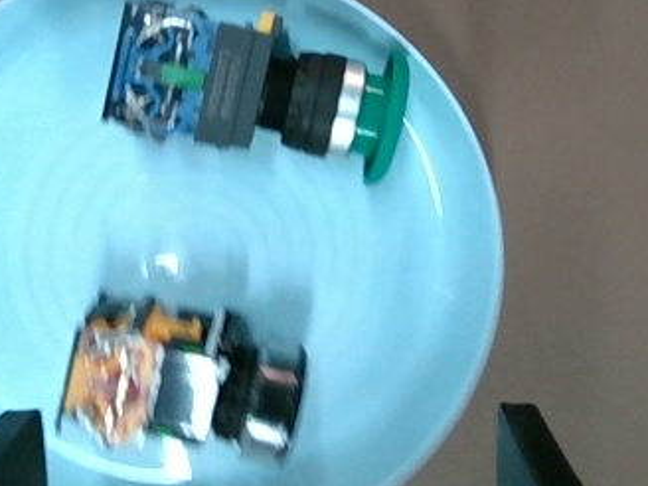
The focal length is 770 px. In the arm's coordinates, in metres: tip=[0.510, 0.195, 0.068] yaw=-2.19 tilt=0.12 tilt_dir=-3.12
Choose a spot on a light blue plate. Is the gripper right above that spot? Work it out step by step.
Light blue plate: pixel (8, 204)
Going straight down, the gripper lands at: (274, 286)
Offset right in the picture ≈ -0.079 m
Offset up in the picture ≈ 0.031 m
Picture right, in the arm's axes = (cos(yaw), sin(yaw)) = (cos(-2.19), sin(-2.19)) = (-0.580, -0.814)
Picture up, in the arm's axes = (-sin(yaw), cos(yaw)) = (0.814, -0.580)
Move = offset right × picture right + offset up × picture up = -0.079 × (-0.580, -0.814) + 0.031 × (0.814, -0.580) = (0.071, 0.046) m
Goal = tip + move = (0.510, 0.195) + (0.071, 0.046) = (0.581, 0.241) m
Distance to move = √(0.071² + 0.046²) = 0.085 m
Lined up (within 0.02 m)? 0.085 ≥ 0.02, so no
